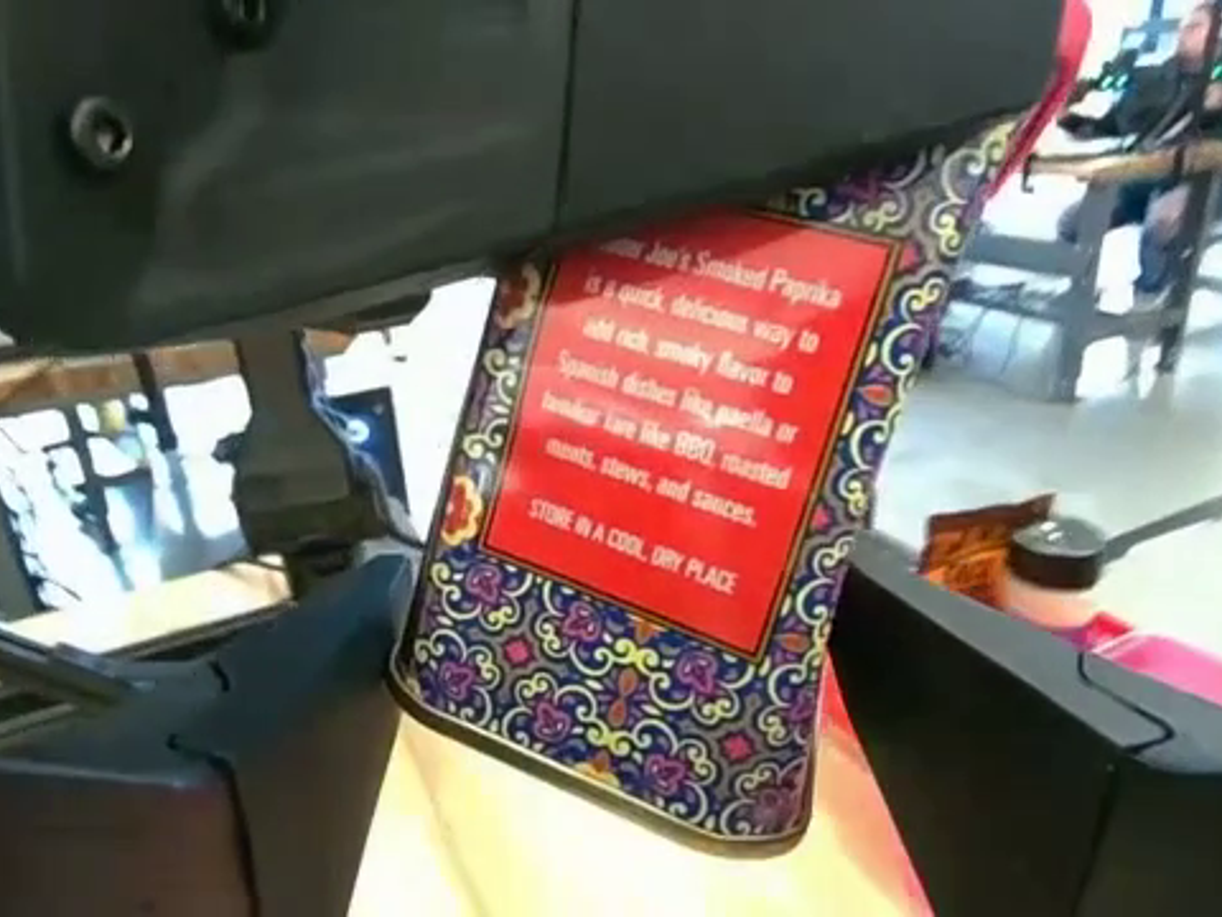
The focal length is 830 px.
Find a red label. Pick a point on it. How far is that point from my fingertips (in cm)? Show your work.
Where the fingertips would meet: pixel (639, 597), depth ≈ 10.9 cm
Red label: pixel (696, 347), depth ≈ 7.9 cm
Forward = object depth - fingertip depth = 7.9 - 10.9 = -3.0 cm
Right of the fingertips ≈ 0.3 cm
Down from the fingertips ≈ -2.9 cm
Distance = √(forward² + right² + down²) = √((-3.0)² + 0.3² + (-2.9)²) = 4.2 cm
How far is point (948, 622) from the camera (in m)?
0.082
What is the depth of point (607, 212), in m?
0.062
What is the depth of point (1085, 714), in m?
0.063
